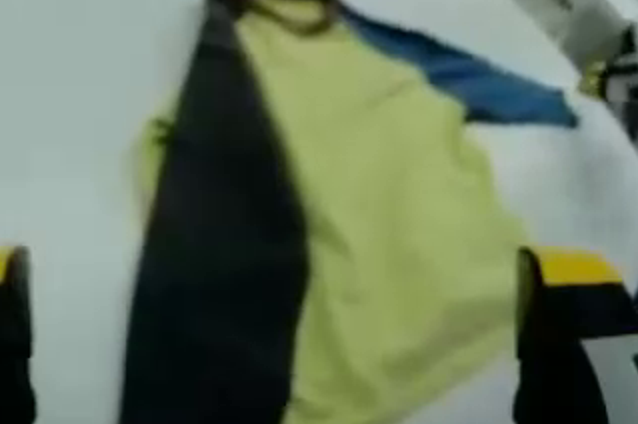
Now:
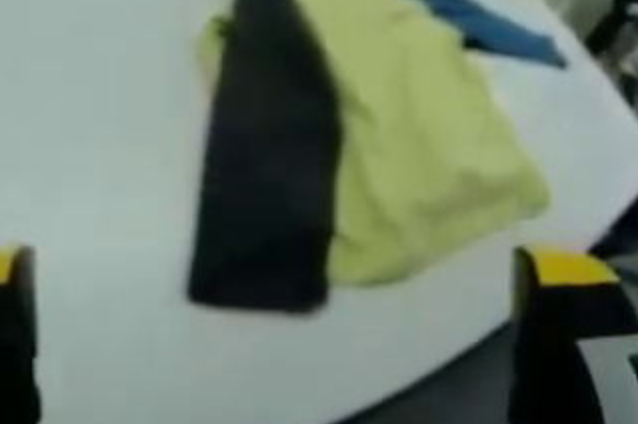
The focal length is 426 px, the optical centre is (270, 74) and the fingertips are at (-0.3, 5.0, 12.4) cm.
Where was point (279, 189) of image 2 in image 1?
[224, 339]
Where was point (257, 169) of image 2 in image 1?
[196, 317]
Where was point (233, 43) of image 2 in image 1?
[174, 151]
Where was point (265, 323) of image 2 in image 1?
out of view
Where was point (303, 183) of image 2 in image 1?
[254, 334]
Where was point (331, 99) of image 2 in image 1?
[294, 218]
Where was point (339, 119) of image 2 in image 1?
[303, 244]
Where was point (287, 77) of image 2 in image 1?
[240, 190]
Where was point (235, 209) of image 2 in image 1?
[168, 364]
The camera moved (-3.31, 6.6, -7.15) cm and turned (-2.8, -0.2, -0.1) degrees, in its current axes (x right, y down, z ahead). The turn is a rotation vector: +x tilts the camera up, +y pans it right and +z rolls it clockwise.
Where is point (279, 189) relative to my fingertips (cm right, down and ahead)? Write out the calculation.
Same point in image 1: (224, 339)
Lens distortion: too large to triangulate
Depth by eye ≈ 28.4 cm
Right of the camera ≈ 0.6 cm
Down from the camera ≈ 7.9 cm
Offset = (right, down, depth) − fingertips = (0.6, 7.9, 28.4) − (-0.3, 5.0, 12.4) = (0.9, 2.9, 16.0) cm
Would closing now pinch that exact spot? no
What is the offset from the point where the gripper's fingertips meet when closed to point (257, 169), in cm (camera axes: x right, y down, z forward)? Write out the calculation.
Same point in image 1: (196, 317)
Lens distortion: too large to triangulate
Depth by eye ≈ 28.7 cm
Right of the camera = (x − centre x) × depth / focal length = (257 − 270) × 28.7 / 426 = -0.9 cm
Down from the camera = (y − centre y) × depth / focal length = (169 − 74) × 28.7 / 426 = 6.4 cm
Offset = (right, down, depth) − fingertips = (-0.9, 6.4, 28.7) − (-0.3, 5.0, 12.4) = (-0.6, 1.4, 16.3) cm
Would closing now pinch that exact spot? no
